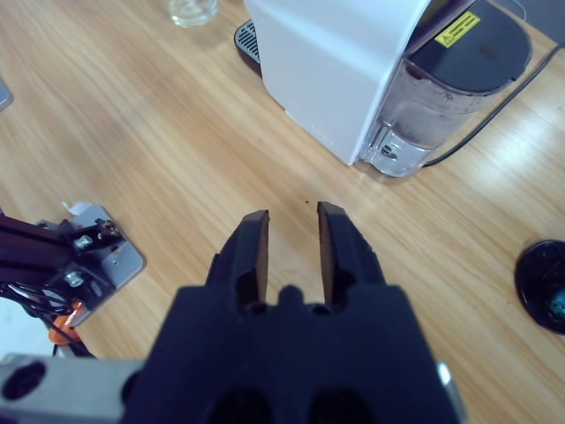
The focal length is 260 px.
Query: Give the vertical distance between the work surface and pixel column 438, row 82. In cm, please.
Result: 16.6cm
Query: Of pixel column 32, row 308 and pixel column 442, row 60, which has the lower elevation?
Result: pixel column 32, row 308
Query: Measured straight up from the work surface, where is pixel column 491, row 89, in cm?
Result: 16.7cm
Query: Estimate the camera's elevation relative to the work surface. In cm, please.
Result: 31.8cm
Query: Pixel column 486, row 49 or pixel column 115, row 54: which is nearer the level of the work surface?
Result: pixel column 115, row 54
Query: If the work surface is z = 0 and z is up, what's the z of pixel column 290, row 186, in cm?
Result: 0.0cm
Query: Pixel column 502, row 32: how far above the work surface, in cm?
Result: 16.8cm
